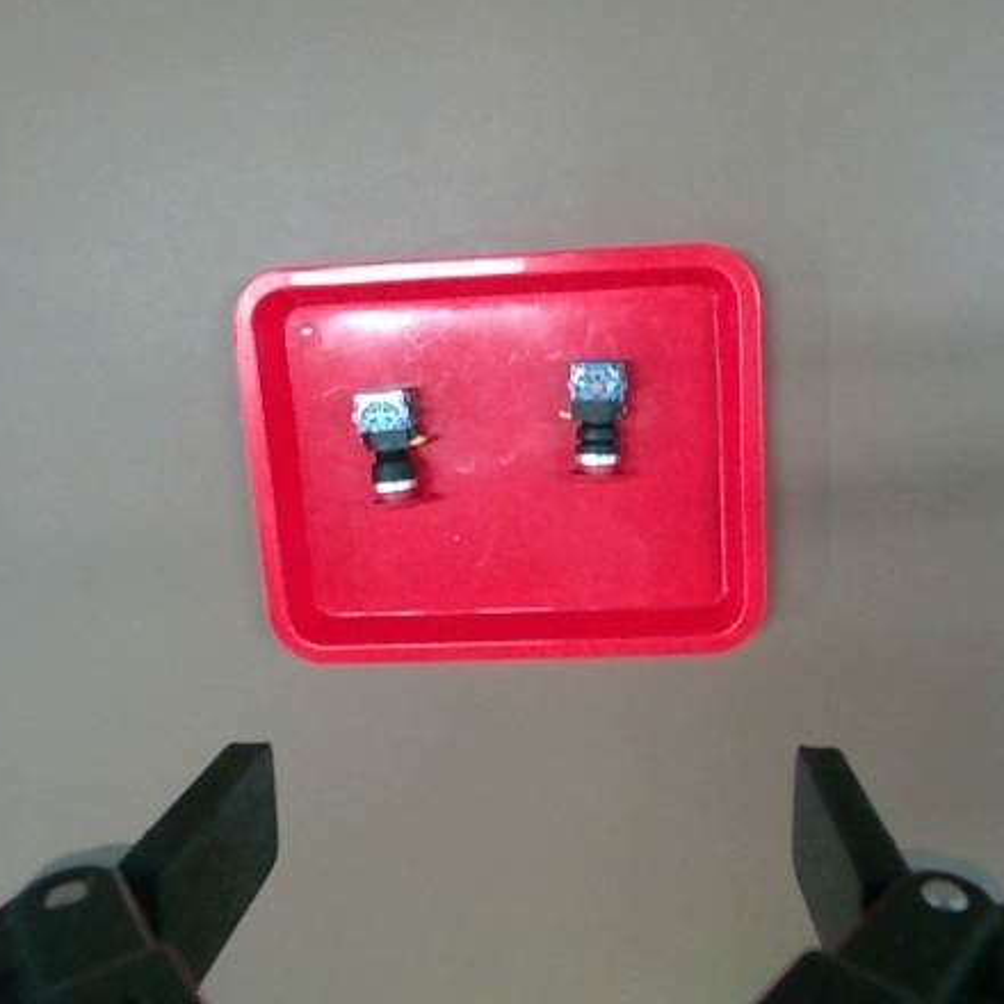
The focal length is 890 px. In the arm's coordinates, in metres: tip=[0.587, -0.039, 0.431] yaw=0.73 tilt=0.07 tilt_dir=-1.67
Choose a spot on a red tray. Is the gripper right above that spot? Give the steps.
Red tray: at (521, 557)
Spot straight below the gripper: (610, 475)
Error right in the picture: about -0.064 m
Error up in the picture: about -0.062 m
Picture right, in the arm's axes = (cos(yaw), sin(yaw)) = (cos(0.73), sin(0.73)) = (0.745, 0.667)
Picture up, in the arm's axes = (-sin(yaw), cos(yaw)) = (-0.667, 0.745)
Move = error right * picture right + error up * picture up = -0.064 * (0.745, 0.667) + (-0.062) * (-0.667, 0.745) = (-0.006, -0.089) m
Goal = tip + move = (0.587, -0.039) + (-0.006, -0.089) = (0.581, -0.128) m
Length of the move = sqrt((-0.006)^2 + (-0.089)^2) = 0.089 m
Lined up (within 0.02 m)? 0.089 >= 0.02, so no
